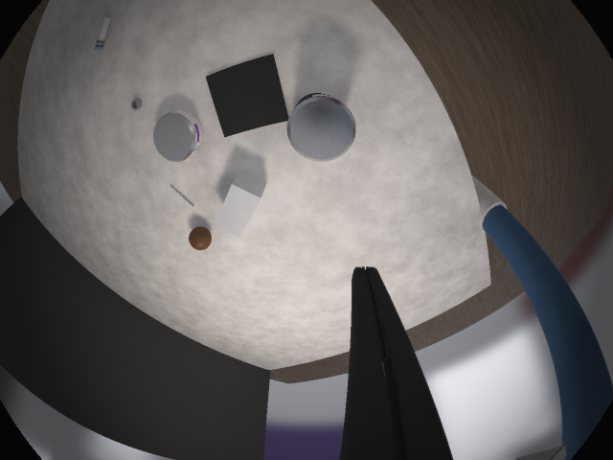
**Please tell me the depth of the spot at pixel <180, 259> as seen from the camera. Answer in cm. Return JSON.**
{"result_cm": 49.5}

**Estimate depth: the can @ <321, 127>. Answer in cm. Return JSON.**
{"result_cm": 20.9}

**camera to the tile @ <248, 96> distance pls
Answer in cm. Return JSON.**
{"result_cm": 27.1}

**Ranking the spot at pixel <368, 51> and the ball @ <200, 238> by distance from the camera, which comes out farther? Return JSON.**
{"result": "ball @ <200, 238>"}

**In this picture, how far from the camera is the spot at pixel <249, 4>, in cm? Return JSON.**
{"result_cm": 18.2}

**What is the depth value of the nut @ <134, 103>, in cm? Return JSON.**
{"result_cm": 25.5}

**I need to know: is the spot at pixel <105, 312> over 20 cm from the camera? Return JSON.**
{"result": true}

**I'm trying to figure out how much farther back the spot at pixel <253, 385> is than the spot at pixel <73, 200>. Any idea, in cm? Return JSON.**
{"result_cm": 55.4}

